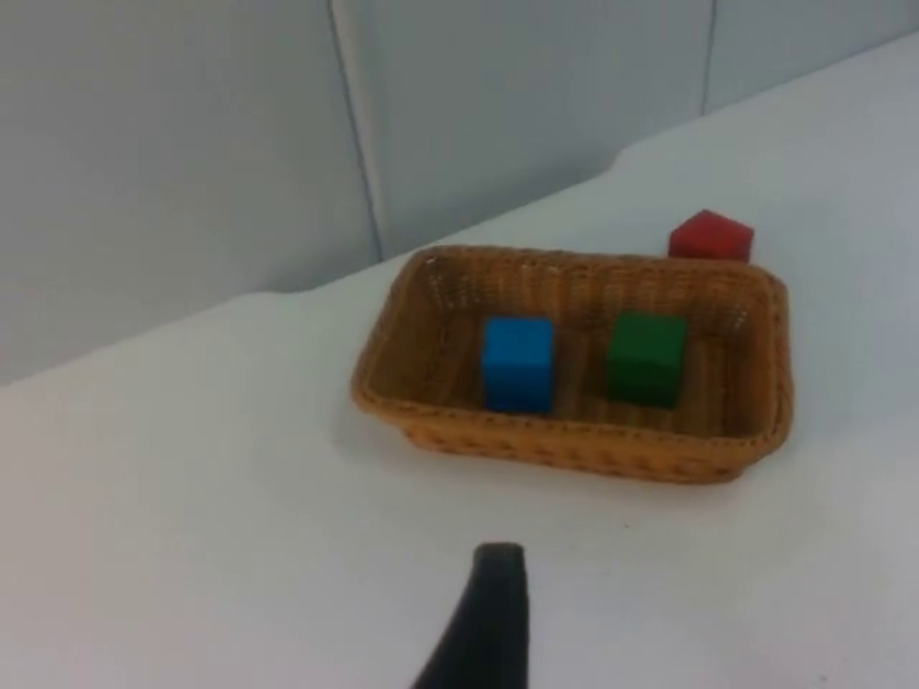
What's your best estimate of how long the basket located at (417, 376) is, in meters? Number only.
0.291
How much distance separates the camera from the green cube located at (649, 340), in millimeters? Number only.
620
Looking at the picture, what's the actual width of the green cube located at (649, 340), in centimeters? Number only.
5.0
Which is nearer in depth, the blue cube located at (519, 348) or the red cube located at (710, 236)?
blue cube
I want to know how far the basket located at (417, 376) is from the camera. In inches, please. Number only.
26.6
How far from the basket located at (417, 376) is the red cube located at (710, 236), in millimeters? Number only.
269
